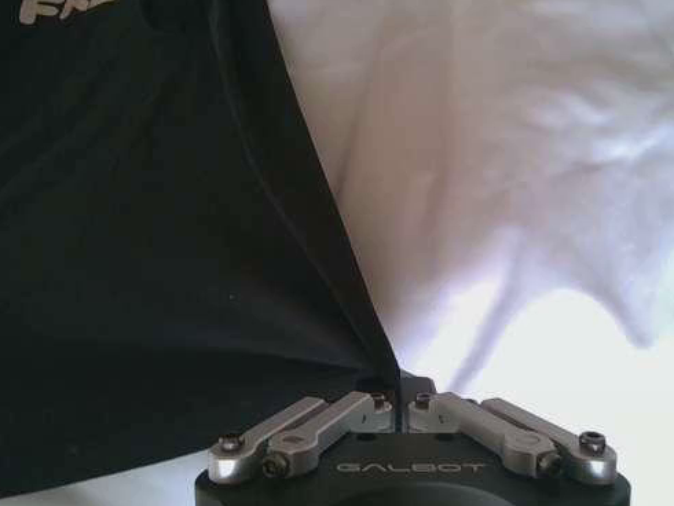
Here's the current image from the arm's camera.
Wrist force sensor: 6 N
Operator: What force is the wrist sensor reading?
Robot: The wrist force sensor reads 6 N.
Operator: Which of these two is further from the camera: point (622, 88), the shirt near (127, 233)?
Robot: That's the shirt near (127, 233).
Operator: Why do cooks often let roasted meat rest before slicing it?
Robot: Resting helps the meat hold on to more of its juices when it is cut.
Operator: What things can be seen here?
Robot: I can see a dark garment with some light print, a white cloth and a gripper with metal linkages.
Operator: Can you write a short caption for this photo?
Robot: A robot gripper pinches the edge of a dark garment lying on a white cloth.
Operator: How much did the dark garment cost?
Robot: I can't tell what it cost from the photo.
